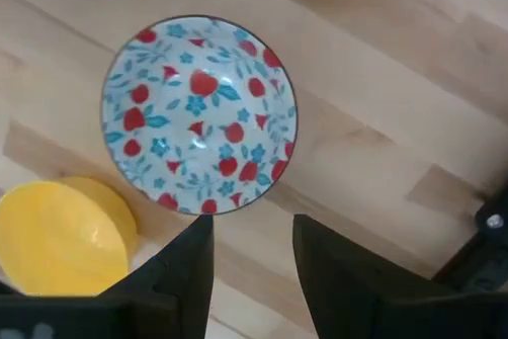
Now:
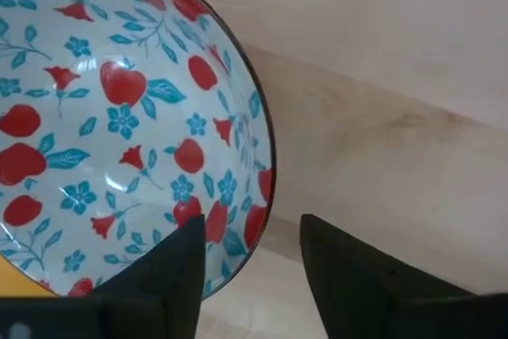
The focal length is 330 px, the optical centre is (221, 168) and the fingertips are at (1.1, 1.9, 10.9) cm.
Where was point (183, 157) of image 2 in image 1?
[230, 133]
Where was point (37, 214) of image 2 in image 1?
[139, 151]
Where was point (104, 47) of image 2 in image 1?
[201, 61]
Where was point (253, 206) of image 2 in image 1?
[279, 159]
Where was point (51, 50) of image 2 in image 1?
[171, 57]
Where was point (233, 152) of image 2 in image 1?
[265, 133]
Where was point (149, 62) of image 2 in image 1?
[223, 74]
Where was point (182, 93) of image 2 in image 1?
[239, 95]
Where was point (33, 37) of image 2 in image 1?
[167, 50]
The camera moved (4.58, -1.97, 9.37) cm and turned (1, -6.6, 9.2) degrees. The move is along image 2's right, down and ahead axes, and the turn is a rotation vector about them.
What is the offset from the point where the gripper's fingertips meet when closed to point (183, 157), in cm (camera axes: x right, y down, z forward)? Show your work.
Match in image 1: (230, 133)
Lens distortion: small
Corrected for the turn = (230, 133) rotated by (-1, 6.6, -9.2) degrees = (263, 134)
Parallax in x = 263 − 183 = 80 px
Pixels from centre = 263 − 221 = 42 px
Depth = (focal length × move right − pixels from centre × move ahead) / parallax = (330 × 4.58 − 42 × 9.37) / 80 = (1511.4 − 393.54) / 80 = 1117.86 / 80 = 14.0 cm
Right of the camera = (x − centre x) × depth / focal length = (183 − 221) × 14.0 / 330 = -1.6 cm
Down from the camera = (y − centre y) × depth / focal length = (157 − 168) × 14.0 / 330 = -0.5 cm
Offset = (right, down, depth) − fingertips = (-1.6, -0.5, 14.0) − (1.1, 1.9, 10.9) = (-2.7, -2.4, 3.1) cm
Would the fingertips close on that exact spot? no
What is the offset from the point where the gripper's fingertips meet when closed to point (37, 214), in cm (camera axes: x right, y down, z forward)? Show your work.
Match in image 1: (139, 151)
Lens distortion: small
Corrected for the turn = (139, 151) rotated by (-1, 6.6, -9.2) degrees = (177, 167)
Parallax in x = 177 − 37 = 140 px
Pixels from centre = 177 − 221 = -44 px
Depth = (focal length × move right − pixels from centre × move ahead) / parallax = (330 × 4.58 − (-44) × 9.37) / 140 = (1511.4 − (-412.28)) / 140 = 1923.68 / 140 = 13.7 cm
Right of the camera = (x − centre x) × depth / focal length = (37 − 221) × 13.7 / 330 = -7.6 cm
Down from the camera = (y − centre y) × depth / focal length = (214 − 168) × 13.7 / 330 = 1.9 cm
Offset = (right, down, depth) − fingertips = (-7.6, 1.9, 13.7) − (1.1, 1.9, 10.9) = (-8.7, 0.0, 2.8) cm
Would the fingertips close on that exact spot? no
